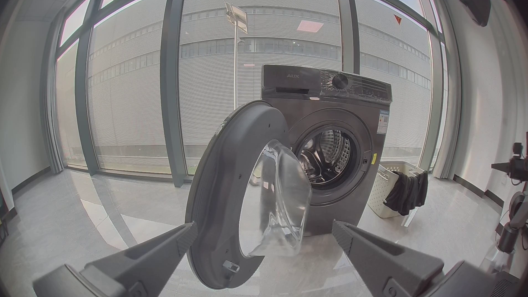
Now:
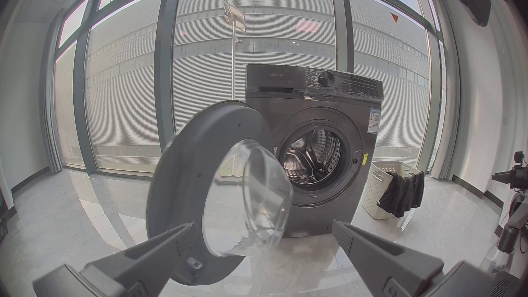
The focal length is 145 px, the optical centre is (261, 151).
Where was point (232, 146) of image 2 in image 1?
[264, 146]
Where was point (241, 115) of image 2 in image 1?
[270, 116]
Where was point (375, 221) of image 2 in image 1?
[382, 220]
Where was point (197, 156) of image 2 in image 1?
[238, 156]
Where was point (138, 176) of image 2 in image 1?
[140, 176]
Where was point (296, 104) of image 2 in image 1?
[310, 105]
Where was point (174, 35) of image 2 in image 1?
[180, 35]
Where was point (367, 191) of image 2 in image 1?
[373, 190]
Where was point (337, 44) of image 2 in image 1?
[343, 45]
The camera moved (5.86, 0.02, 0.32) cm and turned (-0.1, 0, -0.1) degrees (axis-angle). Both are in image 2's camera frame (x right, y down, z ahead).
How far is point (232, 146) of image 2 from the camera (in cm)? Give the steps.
Match in image 1: (264, 146)
Lens distortion: small
With the camera's turn undone = (264, 146) rotated by (0.1, 0, 0.1) degrees = (264, 146)
Shift in x = 264 - 232 = 32 px
Pixels from centre = 264 - 261 = 3 px
Depth = (focal length * move right - pixels from centre * move ahead) / shift = (145 * 5.86 - 3 * 0.32) / 32 = (849.7 - 0.96) / 32 = 848.74 / 32 = 26.5 cm
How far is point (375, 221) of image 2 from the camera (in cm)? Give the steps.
Match in image 1: (382, 220)
Lens distortion: too large to triangulate
Estimated depth ~ 75.6 cm
